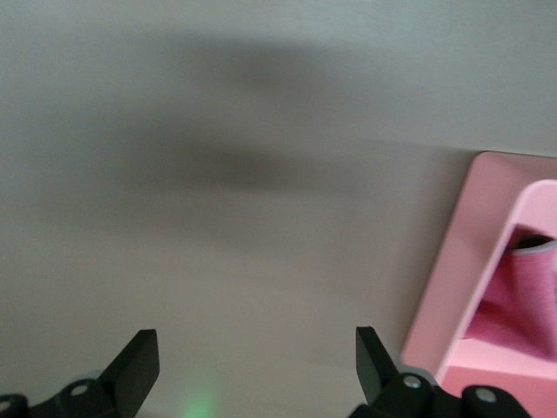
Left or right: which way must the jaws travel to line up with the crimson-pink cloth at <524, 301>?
Right.

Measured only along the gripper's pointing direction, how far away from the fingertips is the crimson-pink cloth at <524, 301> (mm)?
About 152 mm.

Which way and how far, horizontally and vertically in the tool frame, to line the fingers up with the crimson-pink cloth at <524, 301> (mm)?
248 mm to the right / 47 mm down.

